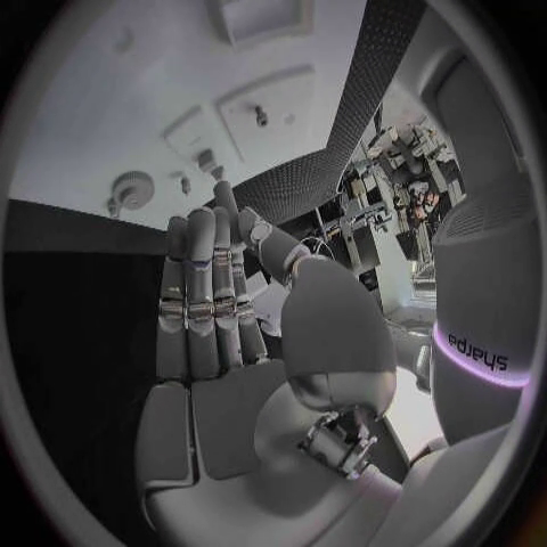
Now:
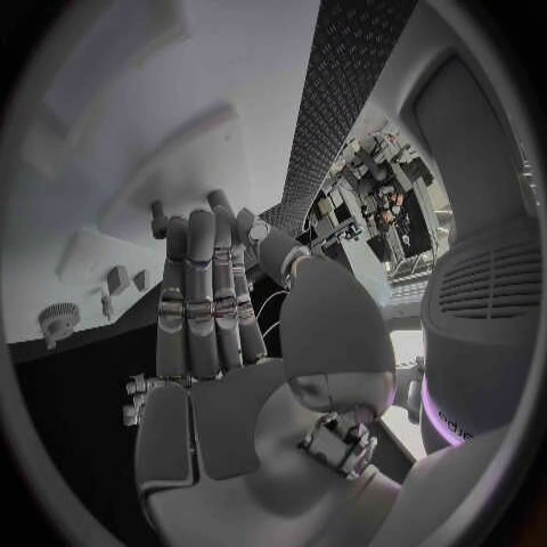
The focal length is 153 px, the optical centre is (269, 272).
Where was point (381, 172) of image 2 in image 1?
[417, 166]
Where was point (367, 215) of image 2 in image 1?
[399, 208]
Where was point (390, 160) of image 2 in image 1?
[427, 155]
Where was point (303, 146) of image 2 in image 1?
[347, 105]
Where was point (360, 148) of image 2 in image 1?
[398, 138]
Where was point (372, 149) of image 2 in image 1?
[410, 141]
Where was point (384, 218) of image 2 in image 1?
[416, 213]
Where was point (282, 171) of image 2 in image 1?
[330, 119]
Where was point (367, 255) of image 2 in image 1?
[394, 249]
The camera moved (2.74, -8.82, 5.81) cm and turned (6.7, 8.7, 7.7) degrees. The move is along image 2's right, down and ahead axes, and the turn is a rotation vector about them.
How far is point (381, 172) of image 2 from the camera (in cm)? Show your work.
Match in image 1: (417, 166)
Lens distortion: too large to triangulate
Depth ~ 173.9 cm
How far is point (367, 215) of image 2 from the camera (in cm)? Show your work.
Match in image 1: (399, 208)
Lens distortion: too large to triangulate
Depth ~ 222.1 cm
